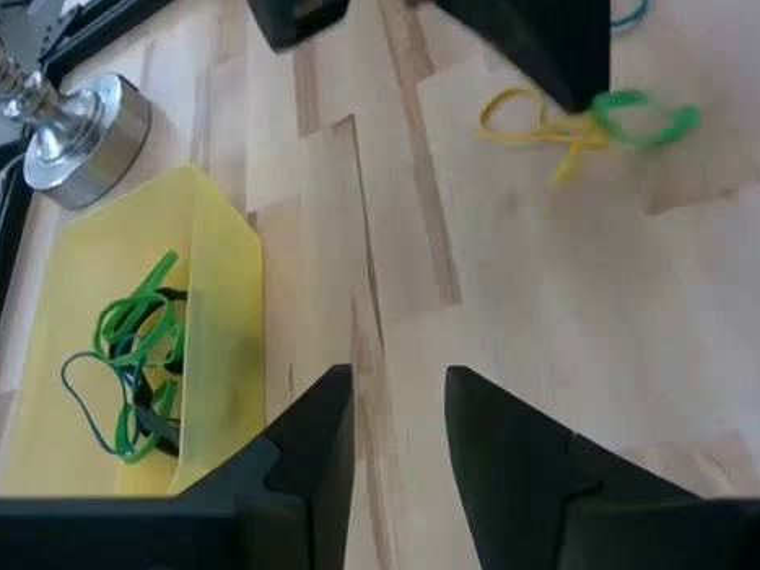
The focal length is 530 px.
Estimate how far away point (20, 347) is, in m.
0.428
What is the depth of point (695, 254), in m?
0.213
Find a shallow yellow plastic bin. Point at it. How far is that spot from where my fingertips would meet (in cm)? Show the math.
Where the fingertips would meet: pixel (401, 388), depth ~ 11.0 cm
Shallow yellow plastic bin: pixel (176, 217), depth ~ 33.8 cm
Ahead = object depth - fingertip depth = 33.8 - 11.0 = 22.8 cm
Right of the fingertips ~ -12.3 cm
Down from the fingertips ~ -7.0 cm
Distance = sqrt(ahead**2 + right**2 + down**2) = sqrt(22.8**2 + (-12.3)**2 + (-7.0)**2) = 26.8 cm
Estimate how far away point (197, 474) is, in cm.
22.3
